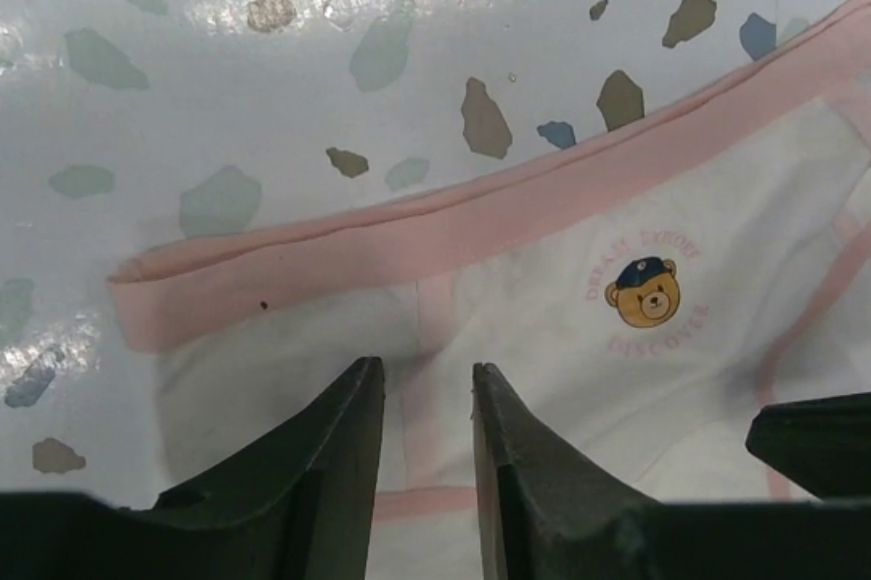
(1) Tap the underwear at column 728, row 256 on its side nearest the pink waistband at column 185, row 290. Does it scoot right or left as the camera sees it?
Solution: Right.
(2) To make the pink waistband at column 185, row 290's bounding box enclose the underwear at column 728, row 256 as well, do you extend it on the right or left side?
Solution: Right.
